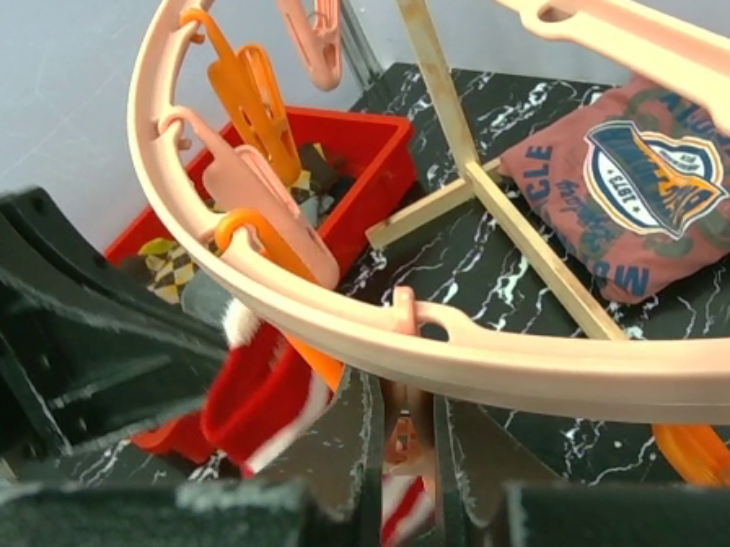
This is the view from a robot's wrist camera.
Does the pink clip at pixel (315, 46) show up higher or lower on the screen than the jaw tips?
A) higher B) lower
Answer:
A
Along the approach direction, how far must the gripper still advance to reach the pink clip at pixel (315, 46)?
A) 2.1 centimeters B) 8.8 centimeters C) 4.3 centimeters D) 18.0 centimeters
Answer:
D
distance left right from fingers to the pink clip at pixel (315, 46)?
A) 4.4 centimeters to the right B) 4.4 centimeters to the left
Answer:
B
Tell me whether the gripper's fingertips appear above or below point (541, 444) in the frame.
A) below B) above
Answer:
B
